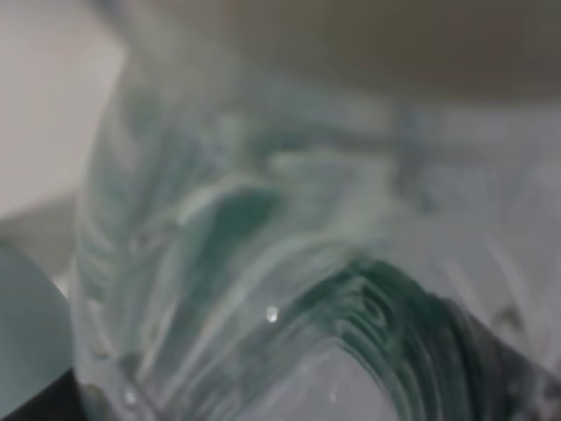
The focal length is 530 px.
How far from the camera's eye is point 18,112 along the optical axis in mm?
222

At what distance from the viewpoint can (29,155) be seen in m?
0.24

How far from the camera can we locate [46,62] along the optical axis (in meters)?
0.22

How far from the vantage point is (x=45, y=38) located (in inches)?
8.25

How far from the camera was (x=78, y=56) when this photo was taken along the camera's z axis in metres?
0.23

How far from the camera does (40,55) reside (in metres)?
0.21

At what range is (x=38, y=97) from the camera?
223 millimetres

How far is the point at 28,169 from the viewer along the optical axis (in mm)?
241

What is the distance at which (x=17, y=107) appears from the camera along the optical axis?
8.66 inches
